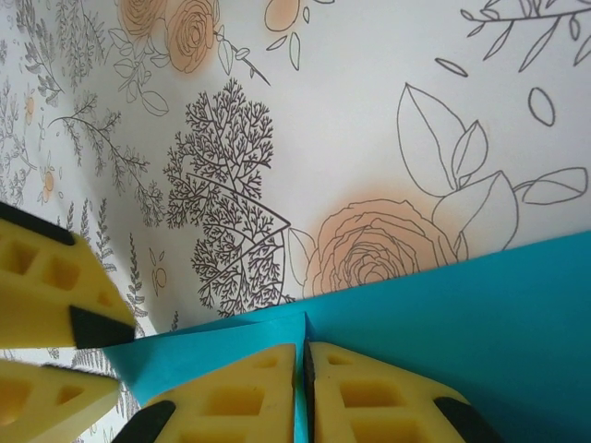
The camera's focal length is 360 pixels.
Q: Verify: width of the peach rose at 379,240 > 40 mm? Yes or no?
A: no
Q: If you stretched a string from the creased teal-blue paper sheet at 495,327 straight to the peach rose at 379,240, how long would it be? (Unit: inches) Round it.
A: ~1 in
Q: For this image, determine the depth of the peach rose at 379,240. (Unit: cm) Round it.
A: ~8 cm
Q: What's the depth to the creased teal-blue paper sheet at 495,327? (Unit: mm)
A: ~68 mm
